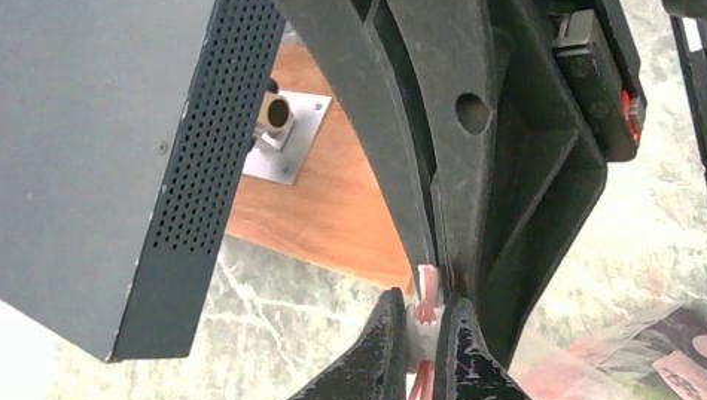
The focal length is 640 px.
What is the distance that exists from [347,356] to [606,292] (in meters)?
0.39

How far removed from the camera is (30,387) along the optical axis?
2.453ft

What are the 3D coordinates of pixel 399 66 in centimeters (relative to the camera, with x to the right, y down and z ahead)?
(1.1, -3.0, 14.8)

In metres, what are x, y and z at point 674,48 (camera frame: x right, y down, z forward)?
(0.259, -0.124, 0.490)

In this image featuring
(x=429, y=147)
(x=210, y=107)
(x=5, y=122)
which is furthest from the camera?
(x=5, y=122)

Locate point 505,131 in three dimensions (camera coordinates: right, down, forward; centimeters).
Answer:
(4.0, -1.8, 16.4)

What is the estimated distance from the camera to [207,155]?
0.32 m

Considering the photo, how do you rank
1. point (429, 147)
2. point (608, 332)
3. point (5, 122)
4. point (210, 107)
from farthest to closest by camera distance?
point (608, 332)
point (5, 122)
point (210, 107)
point (429, 147)

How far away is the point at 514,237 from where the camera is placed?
0.550ft

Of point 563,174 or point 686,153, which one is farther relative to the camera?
point 686,153

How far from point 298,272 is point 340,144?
0.13 metres

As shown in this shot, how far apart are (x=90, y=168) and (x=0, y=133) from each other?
0.286 ft

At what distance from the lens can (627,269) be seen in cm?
44.0

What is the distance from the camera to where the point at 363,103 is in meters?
0.16

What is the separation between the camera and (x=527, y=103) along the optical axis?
0.536 ft

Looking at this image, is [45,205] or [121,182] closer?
[121,182]

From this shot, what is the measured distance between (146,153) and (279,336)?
1.060 feet

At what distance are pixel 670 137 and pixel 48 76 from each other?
40.9cm

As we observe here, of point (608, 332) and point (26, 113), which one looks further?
point (608, 332)

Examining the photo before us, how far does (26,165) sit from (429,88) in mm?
290

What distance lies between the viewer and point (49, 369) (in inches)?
29.98

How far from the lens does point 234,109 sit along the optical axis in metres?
0.32

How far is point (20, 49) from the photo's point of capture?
1.284 feet
